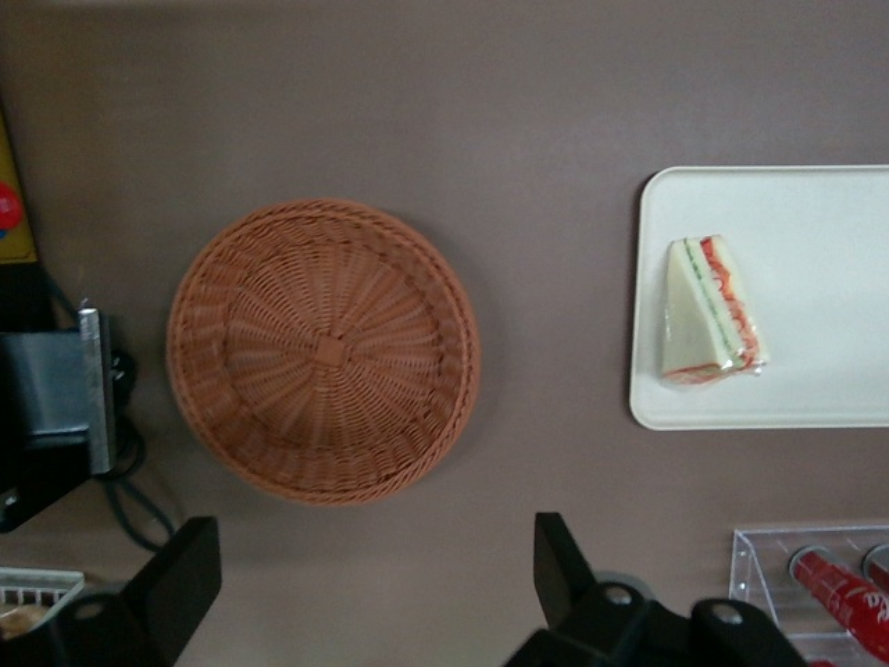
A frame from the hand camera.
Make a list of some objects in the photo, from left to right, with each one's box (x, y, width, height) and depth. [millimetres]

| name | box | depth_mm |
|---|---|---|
| yellow emergency stop box | [0, 117, 38, 147] | 503 |
| white plastic basket | [0, 567, 85, 56] | 598 |
| brown wicker basket | [168, 200, 313, 304] | 542 |
| white tray | [631, 165, 258, 264] | 534 |
| wrapped sandwich | [663, 235, 105, 150] | 497 |
| clear plastic bin | [729, 525, 160, 142] | 606 |

